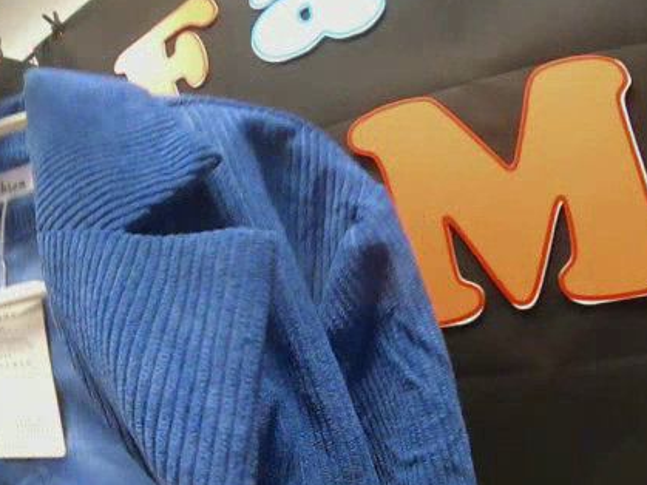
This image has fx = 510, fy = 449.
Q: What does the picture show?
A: A blue corduroy jacket with a paper tag hangs in front of a black backdrop decorated with large cut-out letters, including an orange M.
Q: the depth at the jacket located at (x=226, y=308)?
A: about 0.142 m
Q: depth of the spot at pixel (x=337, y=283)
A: about 0.201 m
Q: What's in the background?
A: A black backdrop with colourful cut-out letters on it.
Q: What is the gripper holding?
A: No gripper is visible, so nothing can be seen being held.
